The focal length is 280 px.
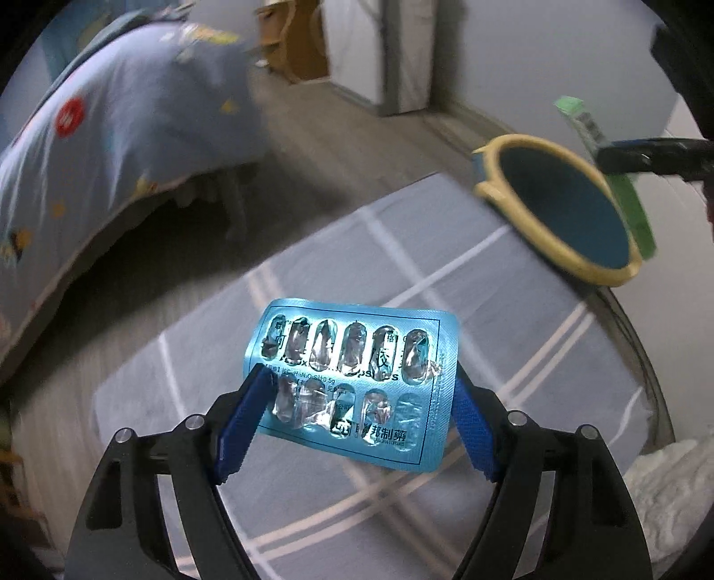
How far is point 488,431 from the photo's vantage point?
2.63 inches

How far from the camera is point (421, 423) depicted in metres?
0.095

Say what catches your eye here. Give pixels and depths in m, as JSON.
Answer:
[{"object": "emptied blister pack", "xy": [357, 379], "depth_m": 0.105}]

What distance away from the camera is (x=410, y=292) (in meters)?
0.237

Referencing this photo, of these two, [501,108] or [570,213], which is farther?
[501,108]

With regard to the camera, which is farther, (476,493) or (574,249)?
(574,249)

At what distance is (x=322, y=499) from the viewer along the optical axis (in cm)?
16.3

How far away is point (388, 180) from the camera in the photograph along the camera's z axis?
2.119 ft

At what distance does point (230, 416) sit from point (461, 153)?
85.4cm

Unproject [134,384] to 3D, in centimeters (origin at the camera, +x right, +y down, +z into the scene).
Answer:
(-23.0, 9.3, 20.3)

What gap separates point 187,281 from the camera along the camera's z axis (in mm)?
534

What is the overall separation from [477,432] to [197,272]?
2.050 feet

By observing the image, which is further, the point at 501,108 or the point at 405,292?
the point at 501,108

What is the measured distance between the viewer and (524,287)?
0.229m

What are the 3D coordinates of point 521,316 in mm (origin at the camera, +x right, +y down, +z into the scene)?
(150, 20, 217)

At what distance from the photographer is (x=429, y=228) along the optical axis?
10.49 inches

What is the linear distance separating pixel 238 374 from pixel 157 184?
0.376 meters

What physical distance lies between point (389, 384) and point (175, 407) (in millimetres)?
213
